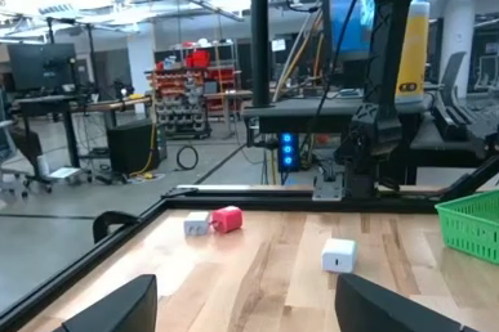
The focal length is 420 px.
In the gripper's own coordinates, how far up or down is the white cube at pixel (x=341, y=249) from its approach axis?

It's 16.1 cm down.

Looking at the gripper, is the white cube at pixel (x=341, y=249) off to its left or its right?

Right, I think.

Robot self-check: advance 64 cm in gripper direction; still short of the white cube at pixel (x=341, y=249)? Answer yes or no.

No

